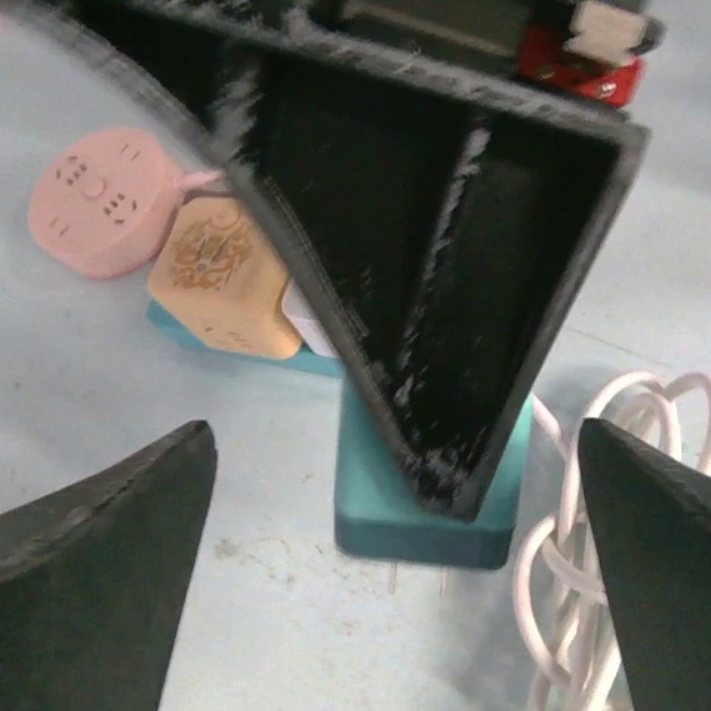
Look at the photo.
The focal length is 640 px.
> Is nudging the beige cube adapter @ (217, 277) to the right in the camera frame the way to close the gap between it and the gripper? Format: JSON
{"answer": "yes"}
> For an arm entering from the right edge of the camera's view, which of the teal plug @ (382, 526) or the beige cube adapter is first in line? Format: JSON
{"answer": "the teal plug"}
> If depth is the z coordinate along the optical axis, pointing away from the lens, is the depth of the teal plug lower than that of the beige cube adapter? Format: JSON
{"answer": "yes"}
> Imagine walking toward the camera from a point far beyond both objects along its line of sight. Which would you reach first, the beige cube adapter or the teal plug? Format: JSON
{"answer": "the beige cube adapter"}
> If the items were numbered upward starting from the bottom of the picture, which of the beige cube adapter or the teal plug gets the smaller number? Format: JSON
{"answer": "the teal plug"}
